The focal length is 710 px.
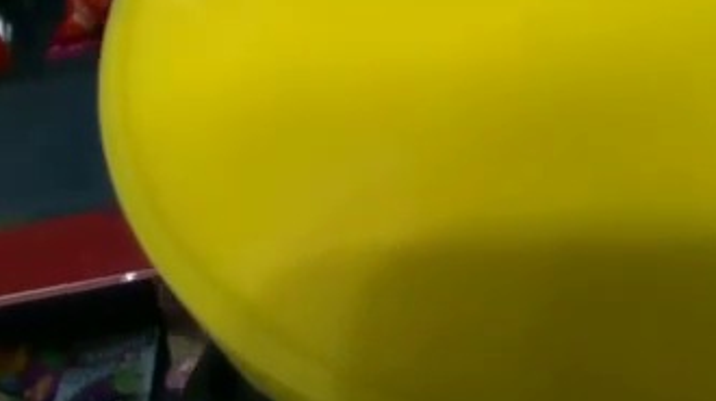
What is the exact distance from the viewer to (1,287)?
36.8 cm

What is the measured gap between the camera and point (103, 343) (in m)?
0.83

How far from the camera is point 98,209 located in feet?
1.17

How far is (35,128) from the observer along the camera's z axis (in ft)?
1.40

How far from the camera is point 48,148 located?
0.41 m

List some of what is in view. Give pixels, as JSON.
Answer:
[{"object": "round yellow plastic lid", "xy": [578, 139]}]
